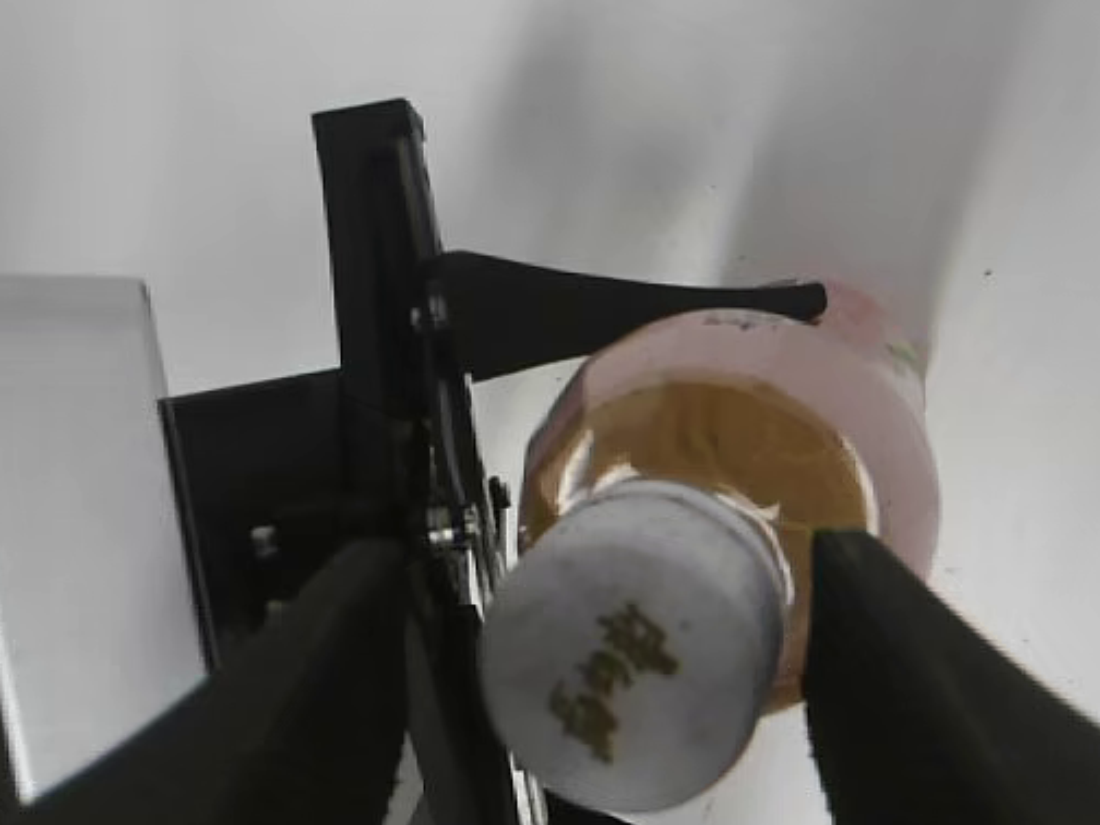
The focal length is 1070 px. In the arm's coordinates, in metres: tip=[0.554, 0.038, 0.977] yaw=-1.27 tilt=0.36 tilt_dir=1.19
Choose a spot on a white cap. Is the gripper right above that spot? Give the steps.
White cap: at (636, 627)
Spot straight below the gripper: (608, 614)
Offset right in the image ≈ 0.007 m
Offset up in the image ≈ 0.004 m
Image right, in the arm's axes = (cos(yaw), sin(yaw)) = (cos(-1.27), sin(-1.27)) = (0.296, -0.955)
Image up, in the arm's axes = (-sin(yaw), cos(yaw)) = (0.955, 0.296)
Move = offset right · image right + offset up · image up = 0.007 · (0.296, -0.955) + 0.004 · (0.955, 0.296) = (0.006, -0.006) m
Goal = tip + move = (0.554, 0.038) + (0.006, -0.006) = (0.560, 0.032) m
Distance to move = √(0.006² + (-0.006)²) = 0.008 m
Lined up (within 0.02 m)? 0.008 < 0.02, so yes
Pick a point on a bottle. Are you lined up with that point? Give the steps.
Bottle: at (723, 435)
Spot straight below the gripper: (608, 614)
Offset right in the image ≈ 0.008 m
Offset up in the image ≈ 0.013 m
Image right, in the arm's axes = (cos(yaw), sin(yaw)) = (cos(-1.27), sin(-1.27)) = (0.296, -0.955)
Image up, in the arm's axes = (-sin(yaw), cos(yaw)) = (0.955, 0.296)
Move = offset right · image right + offset up · image up = 0.008 · (0.296, -0.955) + 0.013 · (0.955, 0.296) = (0.015, -0.004) m
Goal = tip + move = (0.554, 0.038) + (0.015, -0.004) = (0.569, 0.034) m
Distance to move = √(0.015² + (-0.004)²) = 0.016 m
Lined up (within 0.02 m)? 0.016 < 0.02, so yes
